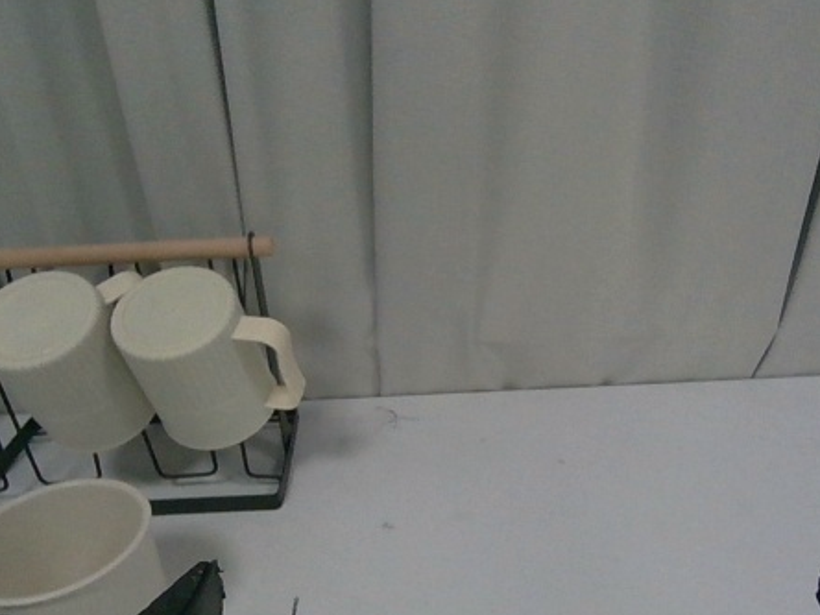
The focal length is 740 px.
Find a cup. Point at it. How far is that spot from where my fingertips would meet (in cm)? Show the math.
Where the fingertips would meet: at (491, 565), depth ≈ 10.0 cm
Cup: at (183, 335), depth ≈ 42.3 cm
Forward = object depth - fingertip depth = 42.3 - 10.0 = 32.3 cm
Right of the fingertips ≈ -15.2 cm
Down from the fingertips ≈ -6.0 cm
Total distance = √(forward² + right² + down²) = √(32.3² + (-15.2)² + (-6.0)²) = 36.2 cm
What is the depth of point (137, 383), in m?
0.462
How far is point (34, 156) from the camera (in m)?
0.487
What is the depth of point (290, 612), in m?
0.439
